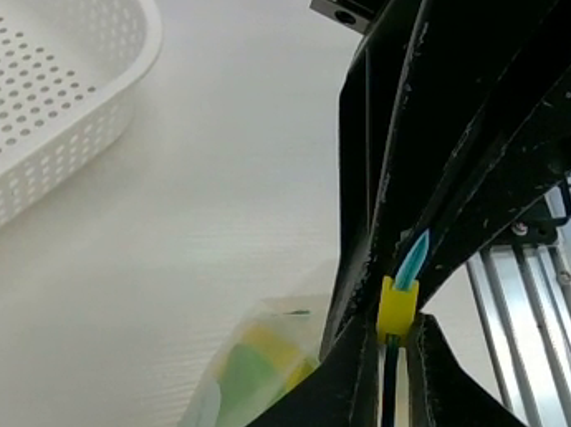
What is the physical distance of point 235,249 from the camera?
0.47 metres

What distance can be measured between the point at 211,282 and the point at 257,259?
37mm

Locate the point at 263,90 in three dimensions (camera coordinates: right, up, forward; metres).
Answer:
(-0.016, 0.102, 0.552)

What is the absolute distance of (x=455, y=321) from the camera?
0.46 metres

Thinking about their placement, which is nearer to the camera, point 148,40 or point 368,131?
point 368,131

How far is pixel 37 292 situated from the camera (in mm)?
433

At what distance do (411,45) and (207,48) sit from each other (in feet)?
1.54

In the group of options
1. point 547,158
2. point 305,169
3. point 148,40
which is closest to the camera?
point 547,158

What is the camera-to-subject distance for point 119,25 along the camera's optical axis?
49.2 centimetres

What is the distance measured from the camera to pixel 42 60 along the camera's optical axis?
531 millimetres

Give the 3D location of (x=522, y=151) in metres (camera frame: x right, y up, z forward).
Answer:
(0.047, 0.012, 0.123)

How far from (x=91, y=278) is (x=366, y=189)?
0.31 metres

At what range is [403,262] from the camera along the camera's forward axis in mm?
140

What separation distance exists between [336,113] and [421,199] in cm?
42.1

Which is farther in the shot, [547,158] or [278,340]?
[278,340]

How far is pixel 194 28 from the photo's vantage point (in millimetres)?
578

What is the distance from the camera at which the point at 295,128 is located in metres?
0.54

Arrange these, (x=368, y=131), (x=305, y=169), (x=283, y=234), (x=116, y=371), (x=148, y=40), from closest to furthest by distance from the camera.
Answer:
(x=368, y=131) < (x=116, y=371) < (x=148, y=40) < (x=283, y=234) < (x=305, y=169)

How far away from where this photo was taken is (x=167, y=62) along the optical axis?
55.2cm

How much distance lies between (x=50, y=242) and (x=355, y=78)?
0.33m

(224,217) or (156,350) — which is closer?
(156,350)

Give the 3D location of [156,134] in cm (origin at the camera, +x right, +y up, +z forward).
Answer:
(-9.5, 5.8, 51.2)

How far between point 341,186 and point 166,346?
27.7 cm
